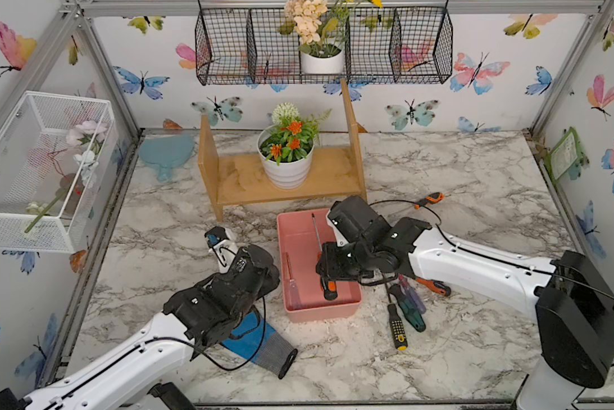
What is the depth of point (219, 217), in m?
1.032
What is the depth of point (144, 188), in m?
1.106
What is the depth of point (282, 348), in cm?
82.1
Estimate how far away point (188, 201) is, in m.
1.083
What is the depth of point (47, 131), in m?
0.814
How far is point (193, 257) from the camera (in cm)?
98.3
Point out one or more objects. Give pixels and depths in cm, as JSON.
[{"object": "green black screwdriver", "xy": [409, 311], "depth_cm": 87.0}, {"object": "white handled screwdriver", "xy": [293, 299], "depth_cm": 90.6}, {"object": "black yellow screwdriver", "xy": [400, 333], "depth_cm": 84.7}, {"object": "artificial white flower stem", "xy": [86, 133], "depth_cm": 76.9}, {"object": "white pot orange flowers", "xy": [286, 147], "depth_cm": 90.1}, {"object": "wooden desktop shelf", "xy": [336, 172], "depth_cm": 104.9}]
